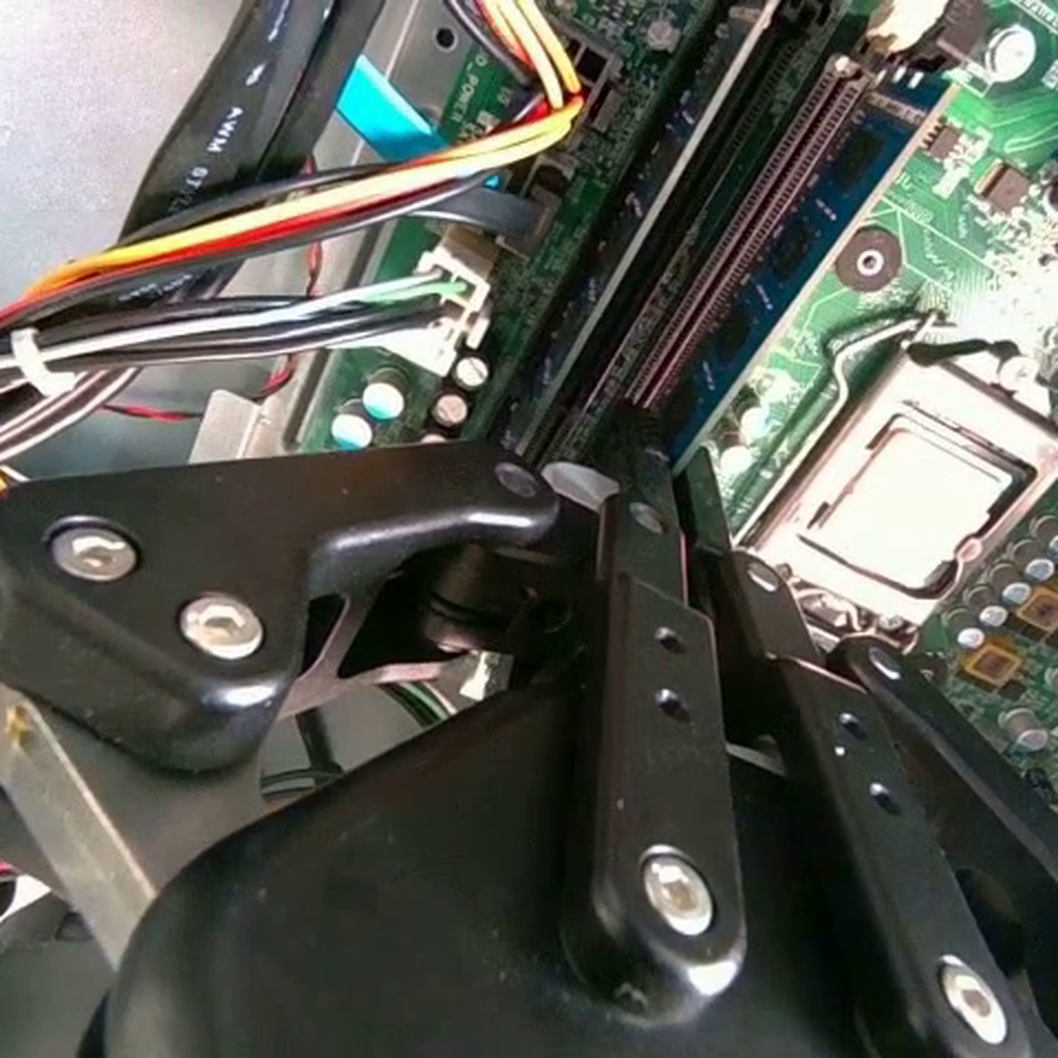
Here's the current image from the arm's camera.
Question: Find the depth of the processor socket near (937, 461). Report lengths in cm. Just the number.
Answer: 17.8

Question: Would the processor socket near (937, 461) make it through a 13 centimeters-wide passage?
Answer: Yes.

